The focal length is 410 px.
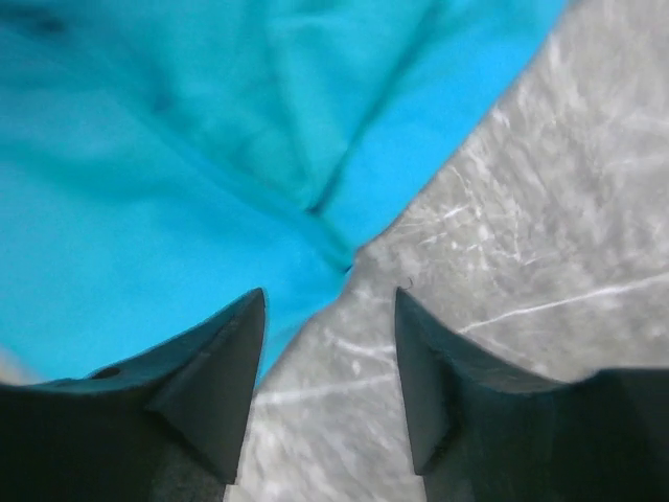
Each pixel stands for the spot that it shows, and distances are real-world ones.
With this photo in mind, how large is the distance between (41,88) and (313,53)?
14.1cm

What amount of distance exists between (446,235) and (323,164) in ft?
0.285

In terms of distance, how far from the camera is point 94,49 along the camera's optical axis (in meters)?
0.208

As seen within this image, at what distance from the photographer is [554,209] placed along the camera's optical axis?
24.8cm

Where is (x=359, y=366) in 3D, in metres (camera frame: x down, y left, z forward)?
(0.076, -0.011, 0.266)

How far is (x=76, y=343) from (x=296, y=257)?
139mm

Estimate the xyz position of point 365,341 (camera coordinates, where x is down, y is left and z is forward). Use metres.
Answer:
(0.059, -0.014, 0.262)

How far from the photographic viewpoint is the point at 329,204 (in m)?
0.231

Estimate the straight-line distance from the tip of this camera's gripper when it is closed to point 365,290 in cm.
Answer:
10.8

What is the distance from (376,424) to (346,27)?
240 millimetres

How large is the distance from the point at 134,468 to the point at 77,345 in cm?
21.8

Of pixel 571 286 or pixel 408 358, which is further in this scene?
pixel 571 286

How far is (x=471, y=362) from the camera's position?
0.272 ft

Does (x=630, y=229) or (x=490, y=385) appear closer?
(x=490, y=385)

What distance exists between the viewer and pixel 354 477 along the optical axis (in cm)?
28.2

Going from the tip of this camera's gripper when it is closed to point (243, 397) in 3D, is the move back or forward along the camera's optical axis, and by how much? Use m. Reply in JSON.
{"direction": "back", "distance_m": 0.034}

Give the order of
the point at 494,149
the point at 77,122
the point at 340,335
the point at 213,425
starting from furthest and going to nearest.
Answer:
the point at 340,335 > the point at 494,149 > the point at 77,122 > the point at 213,425

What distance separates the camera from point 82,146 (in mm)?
214

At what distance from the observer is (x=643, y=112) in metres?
0.238

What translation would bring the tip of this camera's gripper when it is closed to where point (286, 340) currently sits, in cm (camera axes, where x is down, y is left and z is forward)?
(3.7, 2.8, 9.9)

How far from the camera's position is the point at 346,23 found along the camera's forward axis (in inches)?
8.14

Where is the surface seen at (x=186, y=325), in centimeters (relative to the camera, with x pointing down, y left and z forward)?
(4.6, 9.2, 24.3)

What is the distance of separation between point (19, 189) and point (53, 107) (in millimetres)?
48

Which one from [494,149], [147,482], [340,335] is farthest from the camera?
[340,335]

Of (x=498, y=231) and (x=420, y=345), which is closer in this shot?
(x=420, y=345)

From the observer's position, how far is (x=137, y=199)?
0.722ft

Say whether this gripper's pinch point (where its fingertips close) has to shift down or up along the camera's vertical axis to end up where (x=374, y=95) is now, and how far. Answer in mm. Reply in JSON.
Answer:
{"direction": "up", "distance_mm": 99}
